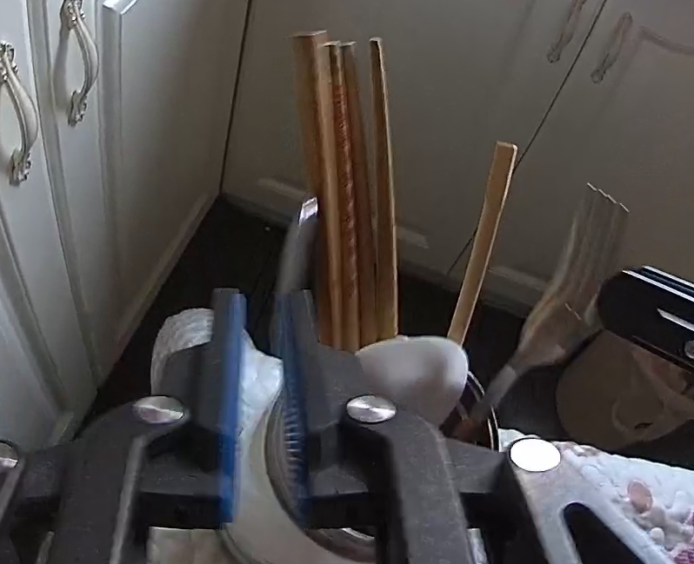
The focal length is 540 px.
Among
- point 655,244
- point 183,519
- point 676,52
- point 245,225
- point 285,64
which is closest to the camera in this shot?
point 183,519

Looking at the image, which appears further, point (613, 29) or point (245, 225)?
point (245, 225)

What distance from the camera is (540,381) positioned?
100.6 centimetres

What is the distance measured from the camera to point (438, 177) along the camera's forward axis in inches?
33.24

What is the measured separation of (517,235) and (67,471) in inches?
35.63

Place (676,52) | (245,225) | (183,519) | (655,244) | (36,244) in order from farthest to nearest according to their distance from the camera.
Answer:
(245,225) > (655,244) > (676,52) > (36,244) > (183,519)

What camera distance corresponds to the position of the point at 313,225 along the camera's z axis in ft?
0.554

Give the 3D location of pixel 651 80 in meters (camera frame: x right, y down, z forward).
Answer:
(0.438, -0.250, 0.623)

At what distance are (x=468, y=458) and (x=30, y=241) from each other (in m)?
0.387

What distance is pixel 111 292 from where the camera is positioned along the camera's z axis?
0.605 meters

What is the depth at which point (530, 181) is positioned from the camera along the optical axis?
807mm

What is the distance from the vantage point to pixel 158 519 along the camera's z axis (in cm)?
7.1

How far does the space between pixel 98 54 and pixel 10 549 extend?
15.23 inches

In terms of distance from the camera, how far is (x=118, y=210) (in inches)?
20.71

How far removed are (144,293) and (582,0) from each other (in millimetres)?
725

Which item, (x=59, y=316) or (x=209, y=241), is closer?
(x=59, y=316)

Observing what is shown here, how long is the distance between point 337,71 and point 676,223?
0.859 metres

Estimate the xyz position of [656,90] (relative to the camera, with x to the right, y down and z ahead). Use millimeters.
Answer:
(448, -239, 632)

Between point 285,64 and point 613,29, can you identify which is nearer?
point 613,29

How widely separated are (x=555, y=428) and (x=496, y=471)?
99.3 cm

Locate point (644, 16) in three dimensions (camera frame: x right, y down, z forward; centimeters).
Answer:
(40.4, -31.3, 55.7)

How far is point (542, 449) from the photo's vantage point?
7.7 centimetres

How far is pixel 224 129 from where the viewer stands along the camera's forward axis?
0.841 meters
